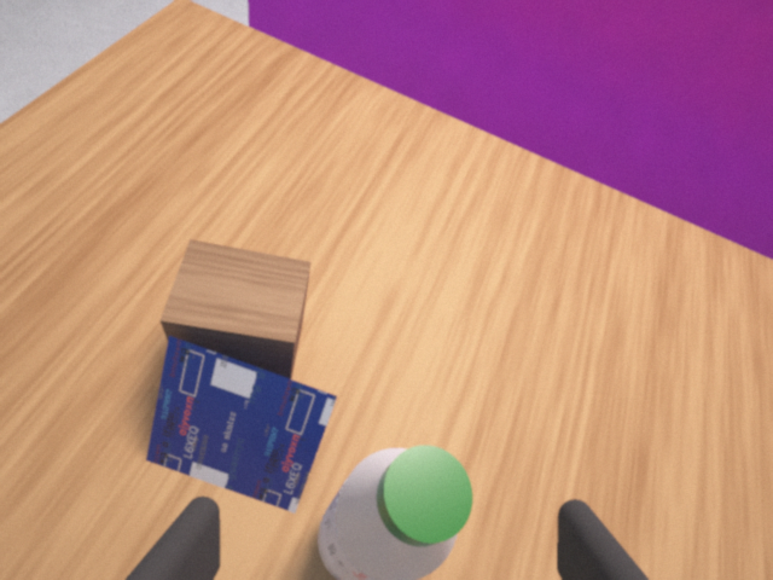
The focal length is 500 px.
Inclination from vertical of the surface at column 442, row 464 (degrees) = 90
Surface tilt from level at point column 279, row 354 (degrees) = 90
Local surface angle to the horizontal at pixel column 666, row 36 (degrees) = 90
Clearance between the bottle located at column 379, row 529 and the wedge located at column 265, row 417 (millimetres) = 15
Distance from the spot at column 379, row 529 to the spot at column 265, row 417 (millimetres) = 101
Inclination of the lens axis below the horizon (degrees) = 56
